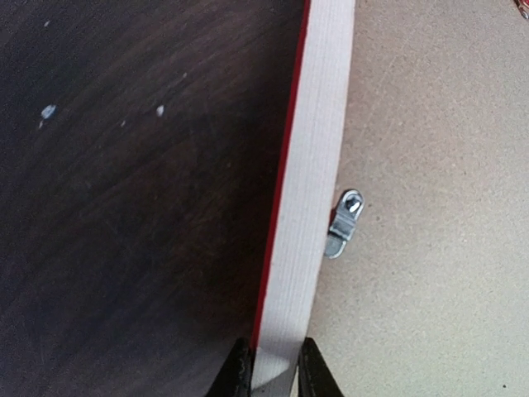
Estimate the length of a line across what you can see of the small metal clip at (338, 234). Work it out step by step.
Physical size ~ 2.4 cm
Opposite edges: (330, 258), (355, 190)
Size in pixels = sqrt((355 - 330)**2 + (258 - 190)**2) = 72 px
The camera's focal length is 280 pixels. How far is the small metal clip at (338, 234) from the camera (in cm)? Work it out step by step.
Distance = focal length * physical size / size in pixels = 280 * 2.4 / 72 = 9.3 cm
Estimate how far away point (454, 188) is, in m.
0.09
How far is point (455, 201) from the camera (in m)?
0.09
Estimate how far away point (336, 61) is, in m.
0.07
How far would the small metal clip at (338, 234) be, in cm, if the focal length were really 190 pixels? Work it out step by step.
Distance = focal length * physical size / size in pixels = 190 * 2.4 / 72 = 6.3 cm
